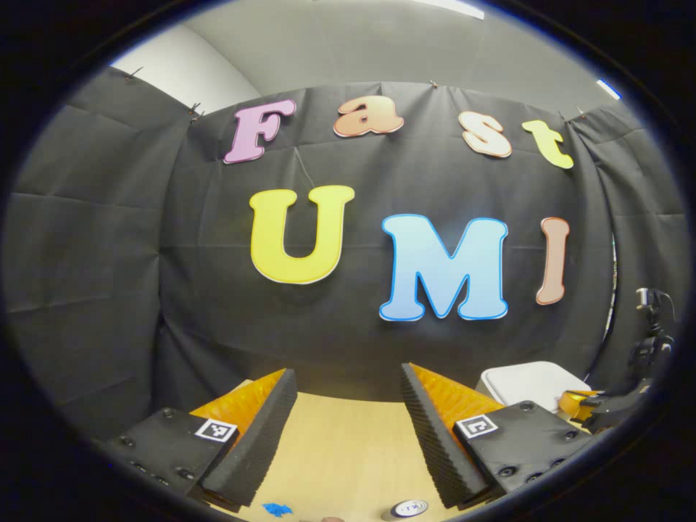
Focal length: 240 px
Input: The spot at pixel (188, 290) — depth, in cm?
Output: approx. 74 centimetres
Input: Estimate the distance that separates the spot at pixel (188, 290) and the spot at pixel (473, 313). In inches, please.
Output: approx. 38 inches
